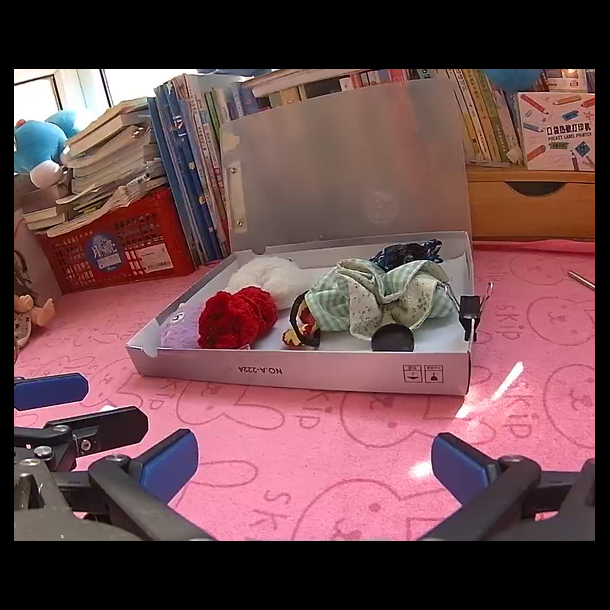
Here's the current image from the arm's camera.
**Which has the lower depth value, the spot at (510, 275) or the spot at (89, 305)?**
the spot at (510, 275)

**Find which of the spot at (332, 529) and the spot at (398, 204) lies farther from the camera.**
the spot at (398, 204)

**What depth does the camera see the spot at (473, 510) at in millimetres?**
approx. 62mm

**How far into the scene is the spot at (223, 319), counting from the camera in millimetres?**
approx. 318mm

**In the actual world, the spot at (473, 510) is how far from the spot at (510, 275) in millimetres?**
approx. 367mm

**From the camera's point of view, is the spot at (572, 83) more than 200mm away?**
yes

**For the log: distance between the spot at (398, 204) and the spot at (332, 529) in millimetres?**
approx. 364mm

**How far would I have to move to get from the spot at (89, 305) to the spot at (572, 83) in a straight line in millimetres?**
approx. 777mm

